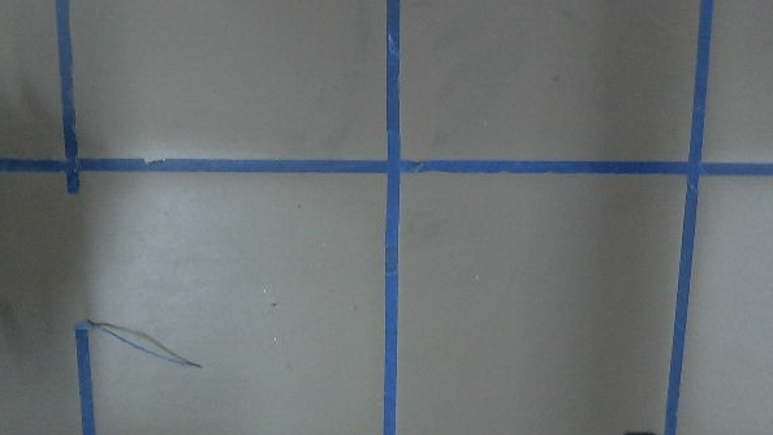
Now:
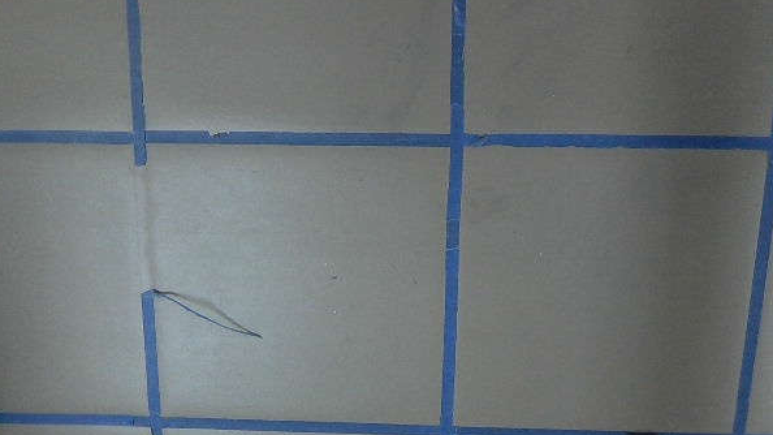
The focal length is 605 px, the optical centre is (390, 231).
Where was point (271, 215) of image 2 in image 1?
[209, 243]
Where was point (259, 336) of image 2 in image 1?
[198, 366]
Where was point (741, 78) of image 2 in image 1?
[660, 107]
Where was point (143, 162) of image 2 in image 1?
[76, 191]
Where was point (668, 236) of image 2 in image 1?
[597, 257]
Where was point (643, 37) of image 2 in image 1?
[568, 68]
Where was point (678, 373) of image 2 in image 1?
[612, 389]
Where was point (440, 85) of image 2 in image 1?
[376, 113]
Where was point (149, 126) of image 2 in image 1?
[82, 155]
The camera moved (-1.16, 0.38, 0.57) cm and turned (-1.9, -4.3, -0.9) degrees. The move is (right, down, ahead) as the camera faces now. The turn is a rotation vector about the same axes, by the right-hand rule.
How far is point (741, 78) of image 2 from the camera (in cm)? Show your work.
Match in image 1: (660, 107)
Lens distortion: small
Without the rotation = (660, 107) rotated by (1.9, 4.3, 0.9) degrees = (721, 86)
Disparity in x = 721 - 741 = -20 px
Pixels from centre = 721 - 390 = 331 px
Depth = (focal length * move right - pixels from centre * move ahead) / disparity = (605 * (-1.16) - 331 * 0.57) / (-20) = (-701.8 - 188.67) / (-20) = -890.47 / (-20) = 44.5 cm
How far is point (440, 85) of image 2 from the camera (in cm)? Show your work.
Match in image 1: (376, 113)
Lens distortion: small
Without the rotation = (376, 113) rotated by (1.9, 4.3, 0.9) degrees = (424, 92)
Disparity in x = 424 - 440 = -16 px
Pixels from centre = 424 - 390 = 34 px
Depth = (focal length * move right - pixels from centre * move ahead) / disparity = (605 * (-1.16) - 34 * 0.57) / (-16) = (-701.8 - 19.38) / (-16) = -721.18 / (-16) = 45.1 cm
